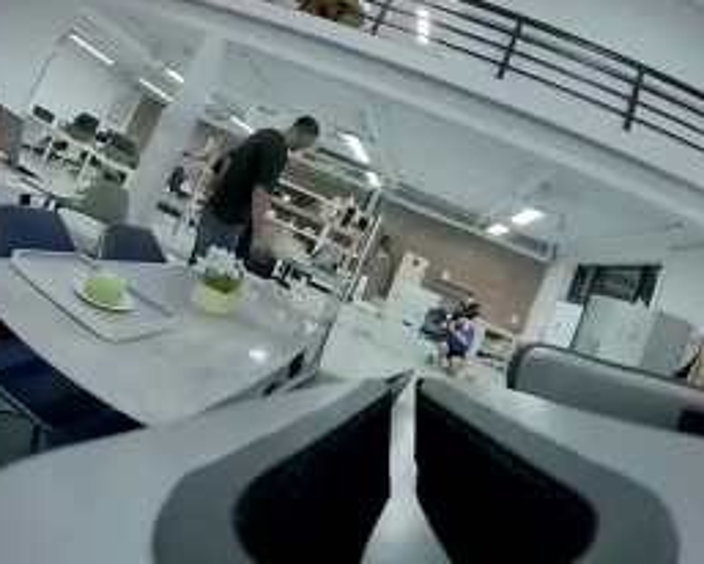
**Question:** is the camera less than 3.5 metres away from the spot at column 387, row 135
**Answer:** Nope.

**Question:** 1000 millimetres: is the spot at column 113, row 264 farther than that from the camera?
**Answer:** Yep.

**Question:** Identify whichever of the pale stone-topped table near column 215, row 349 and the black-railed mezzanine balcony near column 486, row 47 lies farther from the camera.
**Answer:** The black-railed mezzanine balcony.

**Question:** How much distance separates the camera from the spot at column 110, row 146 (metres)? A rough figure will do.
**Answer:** 7.16 metres.

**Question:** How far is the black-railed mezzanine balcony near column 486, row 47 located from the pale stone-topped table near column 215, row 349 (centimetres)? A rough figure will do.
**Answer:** 362 centimetres.

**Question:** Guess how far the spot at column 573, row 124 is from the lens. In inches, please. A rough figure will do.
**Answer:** 118 inches.

